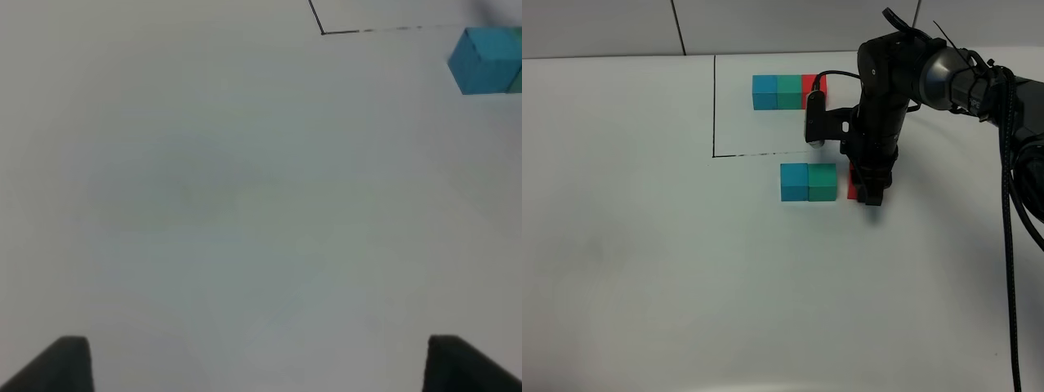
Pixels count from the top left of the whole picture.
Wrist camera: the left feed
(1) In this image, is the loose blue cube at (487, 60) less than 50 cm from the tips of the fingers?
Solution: yes
